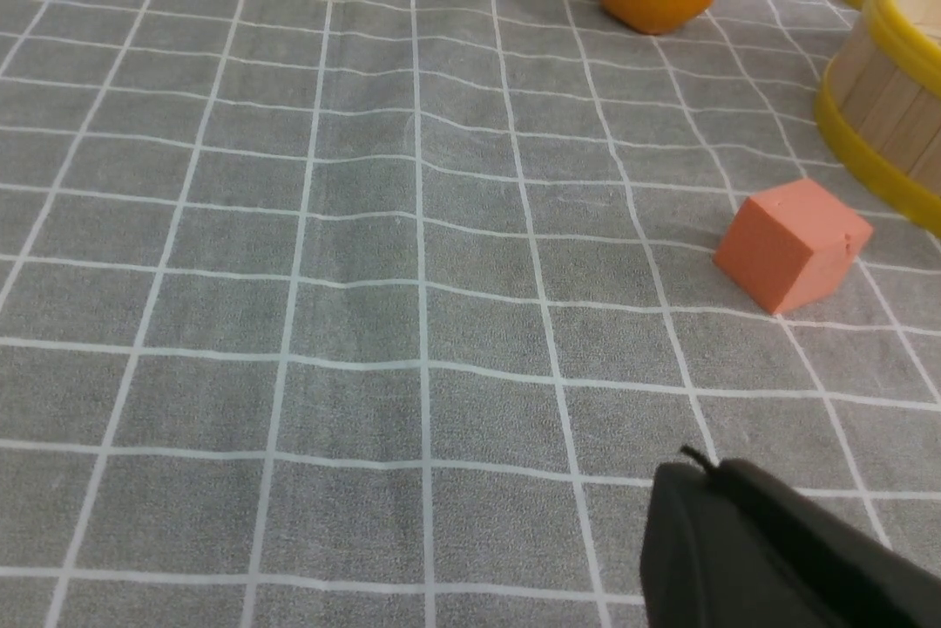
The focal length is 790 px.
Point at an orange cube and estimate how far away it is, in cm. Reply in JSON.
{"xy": [798, 236], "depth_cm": 29.6}
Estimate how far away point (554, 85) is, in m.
0.422
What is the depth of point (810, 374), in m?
0.293
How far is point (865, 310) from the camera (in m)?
0.326
